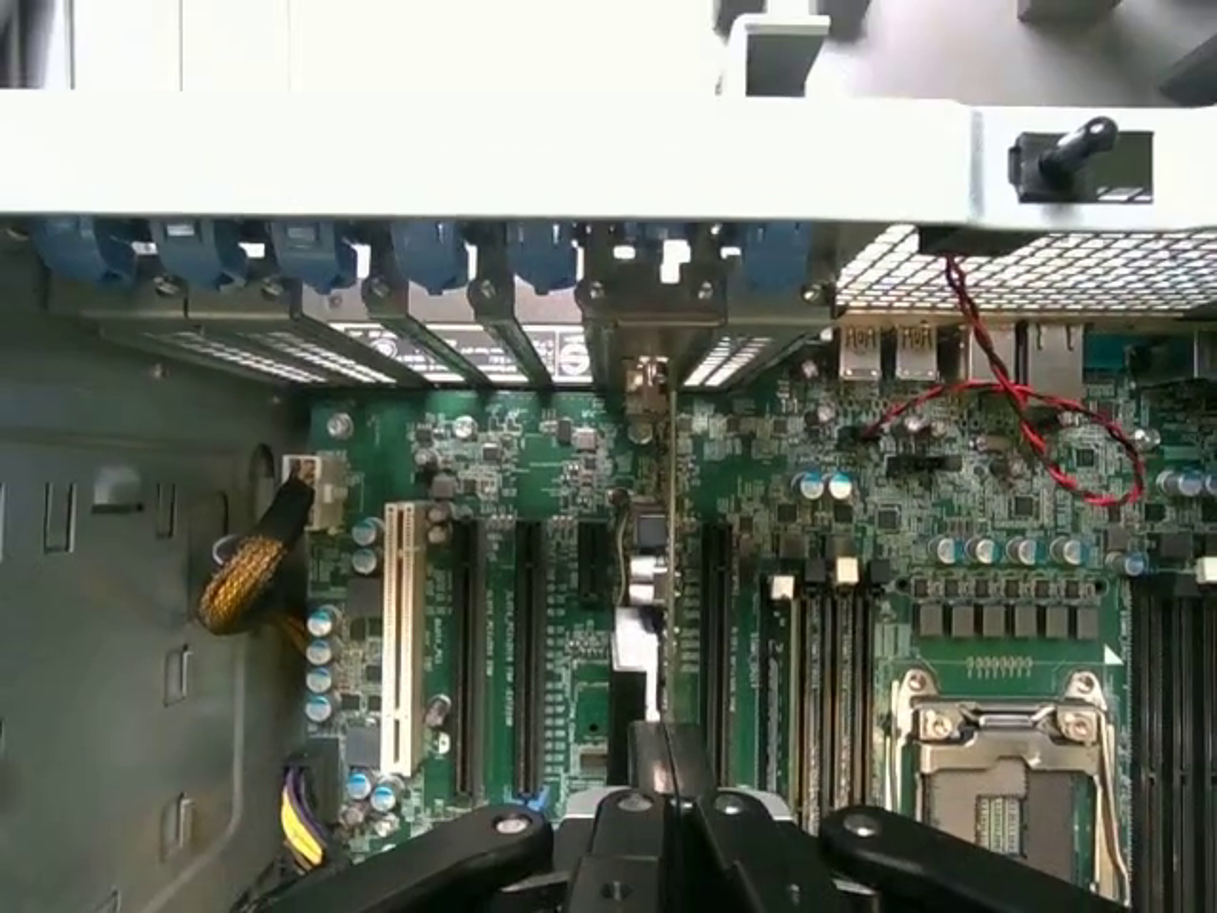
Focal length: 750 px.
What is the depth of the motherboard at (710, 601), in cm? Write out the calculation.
Real size ≈ 28.0 cm
Edges: (309, 584), (1145, 620)
Apparent size = √((1145 - 309)² + (620 - 584)²) = 837 px
Distance = focal length × real size / apparent size = 750 × 28.0 / 837 = 25.1 cm
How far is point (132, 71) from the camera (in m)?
0.276
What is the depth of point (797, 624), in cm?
24.6
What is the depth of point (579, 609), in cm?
25.0
